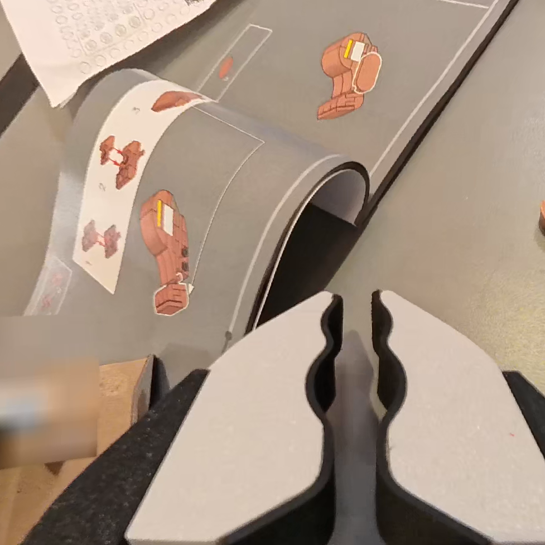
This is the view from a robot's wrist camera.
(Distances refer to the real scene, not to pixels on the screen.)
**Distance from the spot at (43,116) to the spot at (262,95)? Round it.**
Around 17 centimetres

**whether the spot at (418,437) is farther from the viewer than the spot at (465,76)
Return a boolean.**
False

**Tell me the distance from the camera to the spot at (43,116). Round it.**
Around 33 centimetres

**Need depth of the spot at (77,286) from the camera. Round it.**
Around 22 centimetres

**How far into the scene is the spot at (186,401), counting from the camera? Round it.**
Around 9 centimetres

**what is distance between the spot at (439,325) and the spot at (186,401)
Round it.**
Around 6 centimetres

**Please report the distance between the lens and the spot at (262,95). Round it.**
Around 22 centimetres

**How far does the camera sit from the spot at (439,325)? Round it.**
Around 10 centimetres

